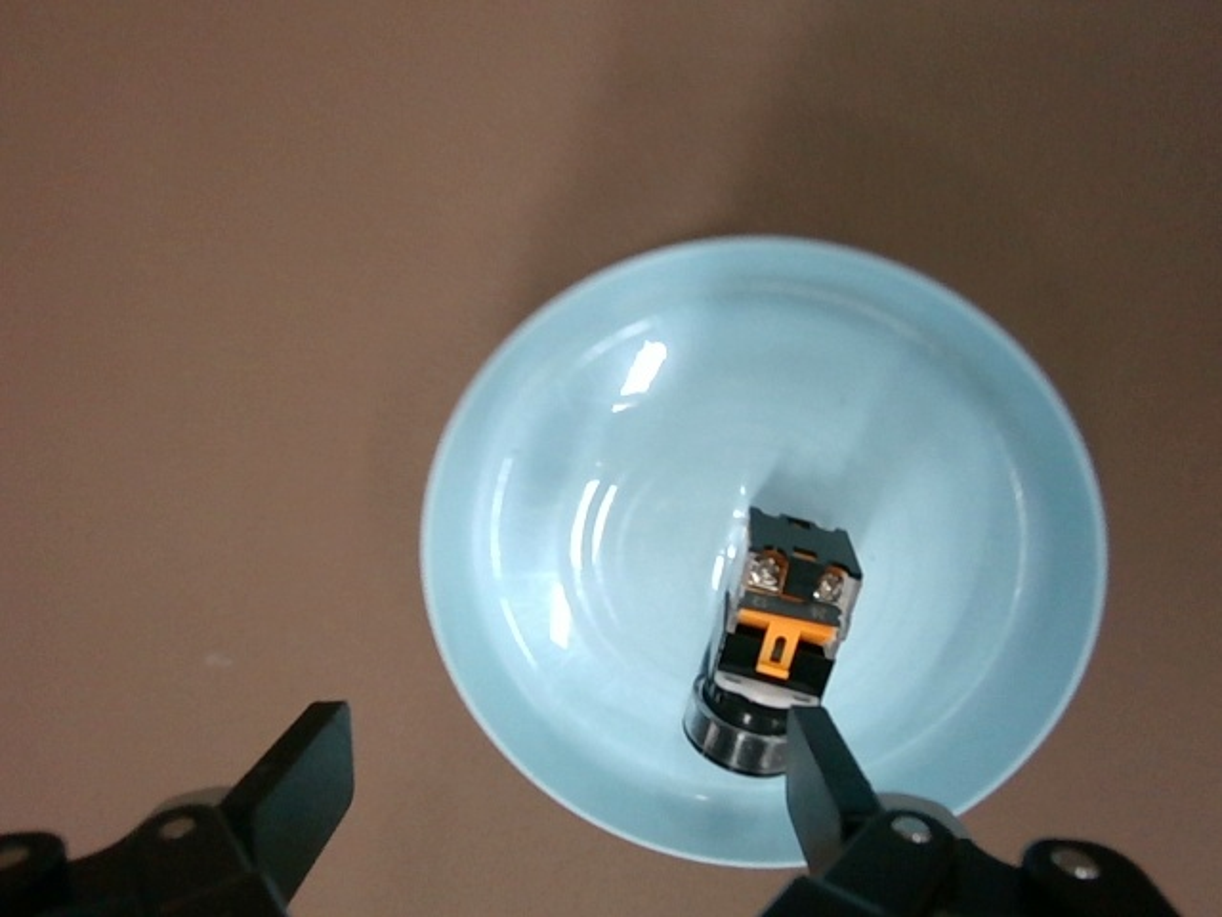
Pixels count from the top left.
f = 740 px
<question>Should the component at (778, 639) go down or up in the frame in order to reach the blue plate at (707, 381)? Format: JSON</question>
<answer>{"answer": "up"}</answer>
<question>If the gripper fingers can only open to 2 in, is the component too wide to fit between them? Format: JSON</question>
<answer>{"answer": false}</answer>
